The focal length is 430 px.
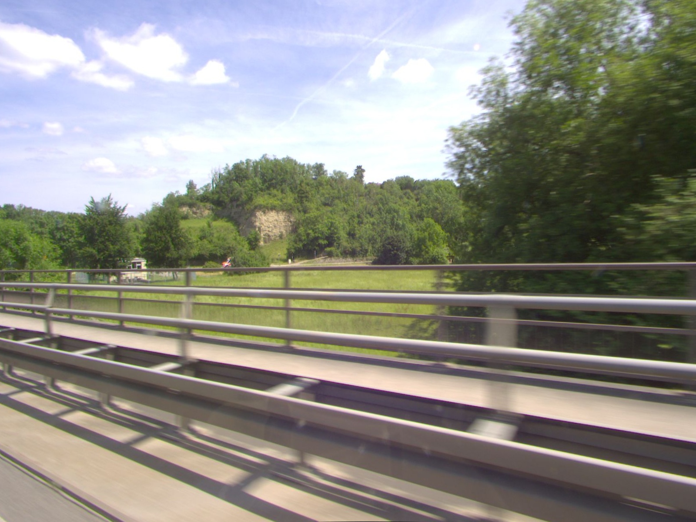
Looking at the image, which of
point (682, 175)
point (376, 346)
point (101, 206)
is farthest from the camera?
point (101, 206)

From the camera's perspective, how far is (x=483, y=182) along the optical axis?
1610 cm

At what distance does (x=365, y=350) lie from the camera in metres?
24.8

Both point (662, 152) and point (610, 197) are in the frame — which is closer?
point (662, 152)

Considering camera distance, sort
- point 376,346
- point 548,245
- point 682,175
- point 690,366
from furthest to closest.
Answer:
point 376,346, point 548,245, point 682,175, point 690,366

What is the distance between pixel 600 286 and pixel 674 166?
2.81m

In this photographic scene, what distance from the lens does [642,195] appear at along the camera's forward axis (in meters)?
9.39

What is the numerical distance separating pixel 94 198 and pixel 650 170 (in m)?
73.5

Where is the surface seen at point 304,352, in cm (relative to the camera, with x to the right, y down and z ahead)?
(-244, 502, 2430)

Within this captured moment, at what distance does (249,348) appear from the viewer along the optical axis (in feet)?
83.5

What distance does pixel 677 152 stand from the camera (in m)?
9.80

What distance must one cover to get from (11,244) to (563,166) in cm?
2866

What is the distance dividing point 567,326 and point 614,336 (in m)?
0.96

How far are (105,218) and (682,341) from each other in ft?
236

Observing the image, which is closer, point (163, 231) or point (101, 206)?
point (101, 206)

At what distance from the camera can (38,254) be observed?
26.2 m

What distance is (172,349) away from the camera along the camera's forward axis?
691cm

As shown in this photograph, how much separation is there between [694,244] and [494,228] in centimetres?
658

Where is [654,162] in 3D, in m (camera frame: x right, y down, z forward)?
(6.76, -2.07, 9.18)

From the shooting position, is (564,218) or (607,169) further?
(564,218)

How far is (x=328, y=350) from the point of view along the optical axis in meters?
24.9

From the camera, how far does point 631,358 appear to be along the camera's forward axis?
7.88 metres

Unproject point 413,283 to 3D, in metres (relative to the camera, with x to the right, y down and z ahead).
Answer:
(9.51, 3.21, 61.66)
